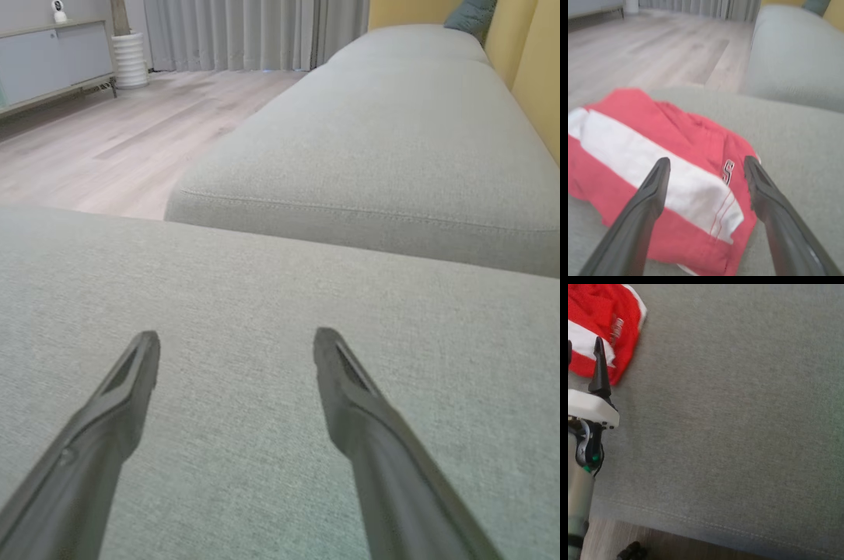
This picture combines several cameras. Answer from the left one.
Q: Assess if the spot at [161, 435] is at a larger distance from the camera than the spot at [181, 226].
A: nope
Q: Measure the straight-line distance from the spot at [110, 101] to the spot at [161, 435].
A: 311.3 cm
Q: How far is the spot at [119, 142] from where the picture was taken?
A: 190.3 cm
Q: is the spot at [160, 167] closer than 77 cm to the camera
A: nope
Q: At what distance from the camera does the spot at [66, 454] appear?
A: 6.1 cm
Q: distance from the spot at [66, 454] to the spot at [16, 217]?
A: 46.3 cm
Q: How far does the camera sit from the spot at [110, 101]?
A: 272.2 cm
